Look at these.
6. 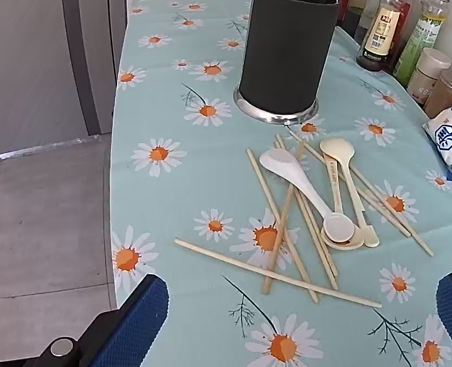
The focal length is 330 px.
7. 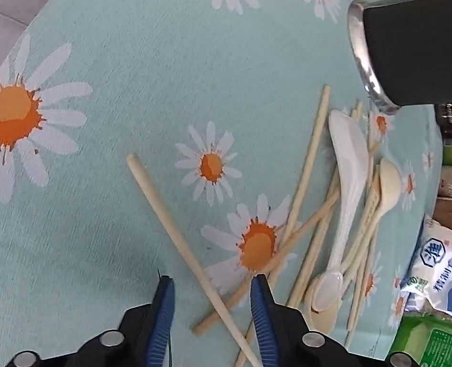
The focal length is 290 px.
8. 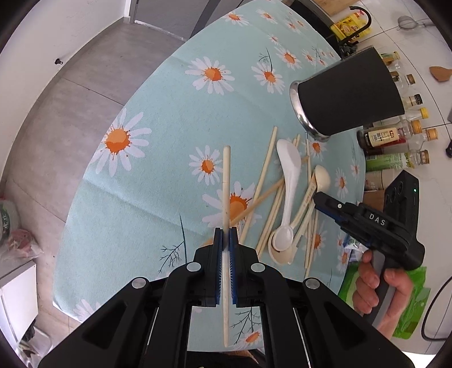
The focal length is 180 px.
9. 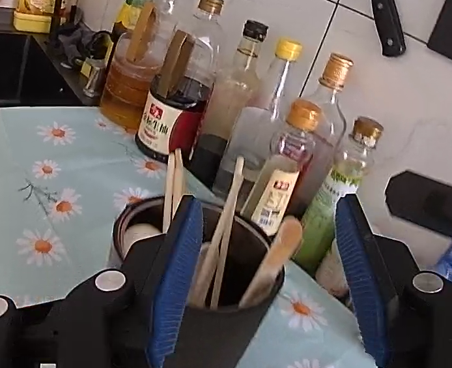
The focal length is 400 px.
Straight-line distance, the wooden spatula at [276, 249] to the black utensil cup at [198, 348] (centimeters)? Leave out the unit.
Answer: 7.3
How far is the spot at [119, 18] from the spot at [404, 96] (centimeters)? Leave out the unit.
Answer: 54.0
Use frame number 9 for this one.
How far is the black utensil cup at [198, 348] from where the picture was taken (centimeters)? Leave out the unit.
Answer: 21.6
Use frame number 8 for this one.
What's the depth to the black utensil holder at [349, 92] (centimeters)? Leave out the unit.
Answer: 16.3
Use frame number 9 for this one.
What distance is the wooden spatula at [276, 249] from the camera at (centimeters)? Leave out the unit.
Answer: 22.3
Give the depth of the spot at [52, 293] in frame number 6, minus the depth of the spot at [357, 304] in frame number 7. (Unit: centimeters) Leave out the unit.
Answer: 90.8
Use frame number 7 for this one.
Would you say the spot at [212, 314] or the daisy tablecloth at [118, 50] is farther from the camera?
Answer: spot at [212, 314]
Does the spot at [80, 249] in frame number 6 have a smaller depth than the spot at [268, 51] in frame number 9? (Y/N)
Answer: N
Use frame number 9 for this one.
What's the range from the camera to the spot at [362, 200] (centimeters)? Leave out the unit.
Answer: 49.1
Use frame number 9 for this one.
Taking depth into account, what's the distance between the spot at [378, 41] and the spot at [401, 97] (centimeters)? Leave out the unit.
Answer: 7.5
